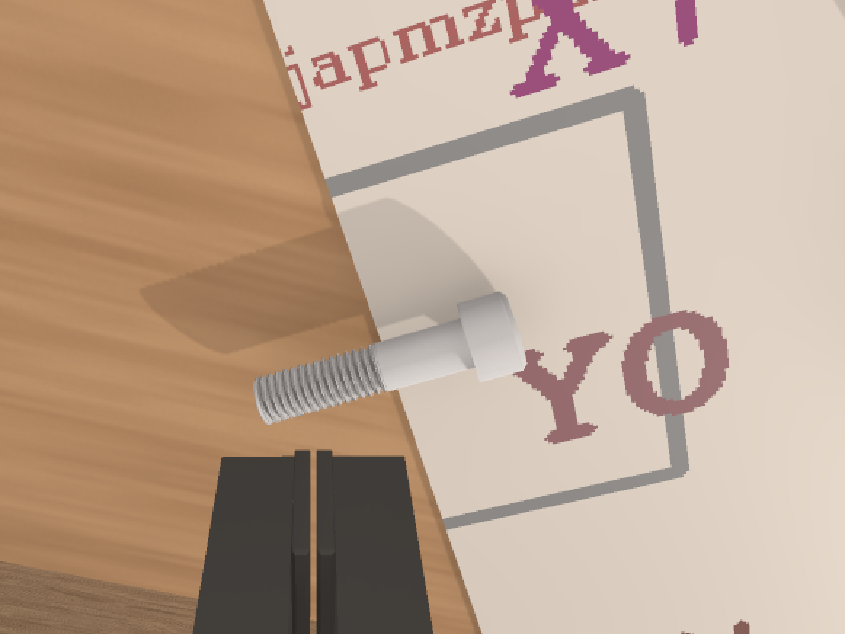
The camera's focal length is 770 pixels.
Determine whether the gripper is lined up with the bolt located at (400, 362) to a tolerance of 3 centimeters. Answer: Yes
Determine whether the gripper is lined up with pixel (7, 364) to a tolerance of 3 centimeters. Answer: No
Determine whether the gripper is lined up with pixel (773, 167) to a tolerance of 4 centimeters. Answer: No
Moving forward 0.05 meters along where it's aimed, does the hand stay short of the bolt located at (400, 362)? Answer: No
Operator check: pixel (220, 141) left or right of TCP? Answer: Left
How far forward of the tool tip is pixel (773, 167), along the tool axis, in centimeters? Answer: About 4.5 centimeters
